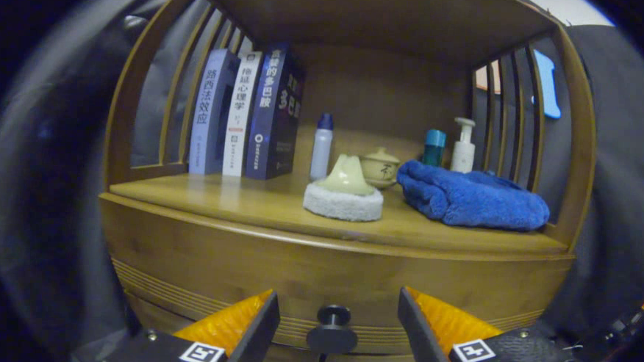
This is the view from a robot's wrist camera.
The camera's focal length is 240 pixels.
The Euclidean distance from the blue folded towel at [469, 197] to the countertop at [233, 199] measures 0.226 metres.
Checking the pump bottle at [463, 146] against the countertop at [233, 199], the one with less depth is the countertop.
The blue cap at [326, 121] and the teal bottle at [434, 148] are 0.204 metres apart.
